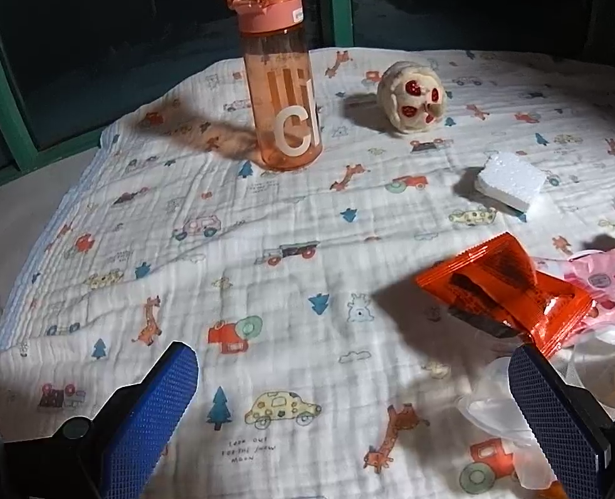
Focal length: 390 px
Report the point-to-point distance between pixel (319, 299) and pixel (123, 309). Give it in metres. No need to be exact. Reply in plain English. The estimated distance from pixel (123, 309) to pixel (319, 299) is 0.18 m.
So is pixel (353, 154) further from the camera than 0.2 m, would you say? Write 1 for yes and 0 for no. 1
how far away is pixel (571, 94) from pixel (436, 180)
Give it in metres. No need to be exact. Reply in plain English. The direct distance between pixel (436, 180) and pixel (571, 94) works out to 0.40 m.
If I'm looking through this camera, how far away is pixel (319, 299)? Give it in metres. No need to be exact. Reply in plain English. The camera depth at pixel (319, 299) is 0.30 m.
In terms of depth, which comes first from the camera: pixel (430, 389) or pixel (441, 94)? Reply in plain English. Weighing pixel (430, 389) against pixel (441, 94) for camera distance, the nearer is pixel (430, 389).
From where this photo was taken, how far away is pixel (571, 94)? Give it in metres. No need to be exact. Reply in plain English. Pixel (571, 94) sits 0.51 m from the camera.
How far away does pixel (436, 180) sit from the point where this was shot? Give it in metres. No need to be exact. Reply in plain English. The camera depth at pixel (436, 180) is 0.37 m.
